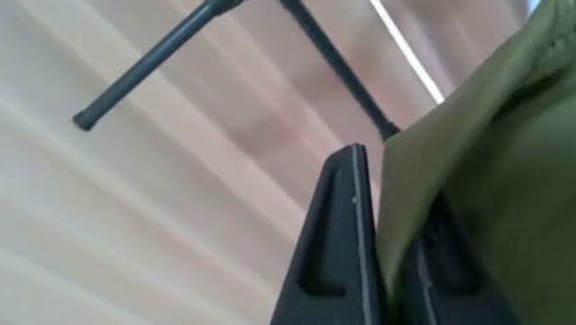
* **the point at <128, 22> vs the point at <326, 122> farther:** point at <326, 122>
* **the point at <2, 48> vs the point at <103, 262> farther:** point at <103, 262>
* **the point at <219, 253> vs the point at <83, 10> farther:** point at <219, 253>
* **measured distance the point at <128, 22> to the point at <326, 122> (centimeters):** 40
